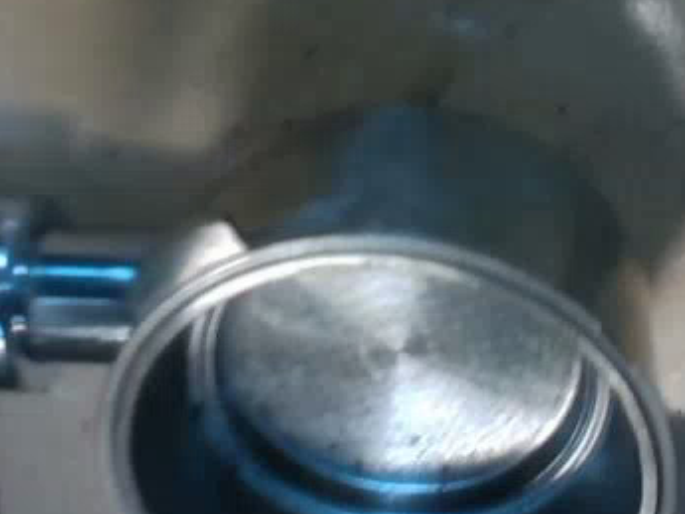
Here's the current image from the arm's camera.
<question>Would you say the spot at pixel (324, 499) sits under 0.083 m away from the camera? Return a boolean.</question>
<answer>false</answer>
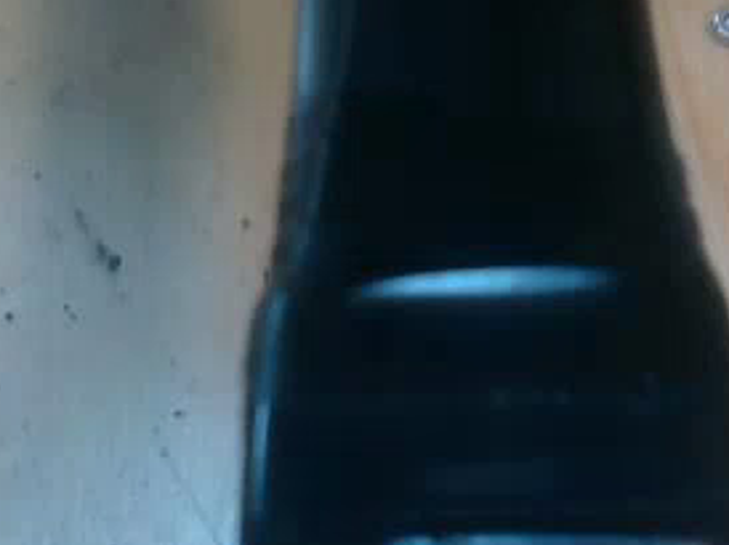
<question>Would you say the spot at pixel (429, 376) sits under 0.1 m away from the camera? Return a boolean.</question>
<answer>true</answer>
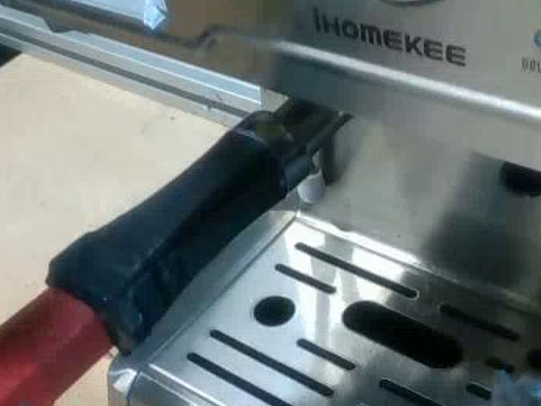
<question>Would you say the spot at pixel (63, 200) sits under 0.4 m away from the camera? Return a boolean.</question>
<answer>false</answer>
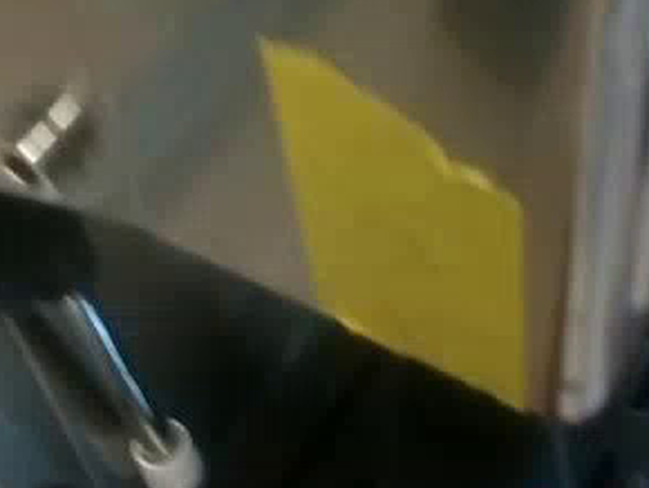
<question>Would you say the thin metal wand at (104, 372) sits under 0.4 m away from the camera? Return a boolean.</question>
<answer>true</answer>
